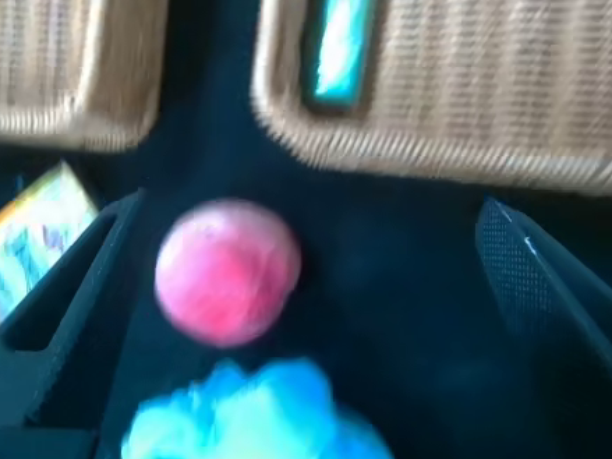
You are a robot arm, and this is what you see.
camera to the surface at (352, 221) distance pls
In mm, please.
246 mm.

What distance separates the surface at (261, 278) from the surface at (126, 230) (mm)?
96 mm.

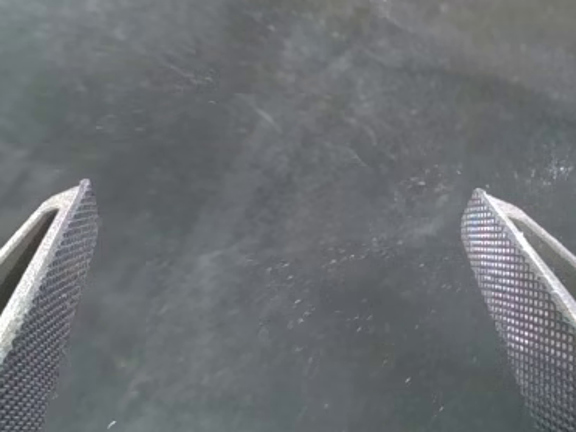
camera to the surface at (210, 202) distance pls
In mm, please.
264 mm.

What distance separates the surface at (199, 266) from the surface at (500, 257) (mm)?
163 mm.

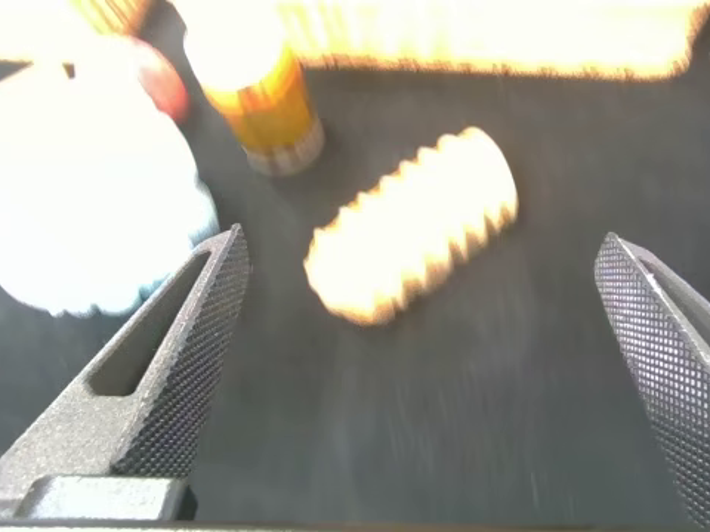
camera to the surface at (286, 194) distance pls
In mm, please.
358 mm.

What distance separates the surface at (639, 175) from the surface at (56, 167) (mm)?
355 mm.

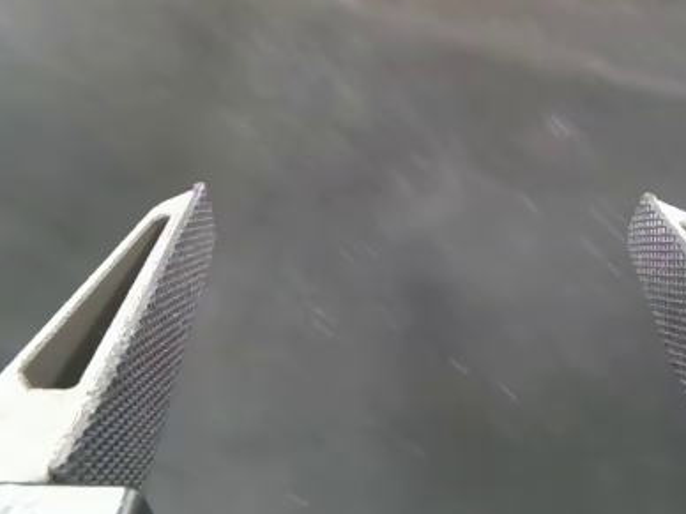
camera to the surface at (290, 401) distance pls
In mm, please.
223 mm.

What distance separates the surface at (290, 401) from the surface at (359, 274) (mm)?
61 mm.

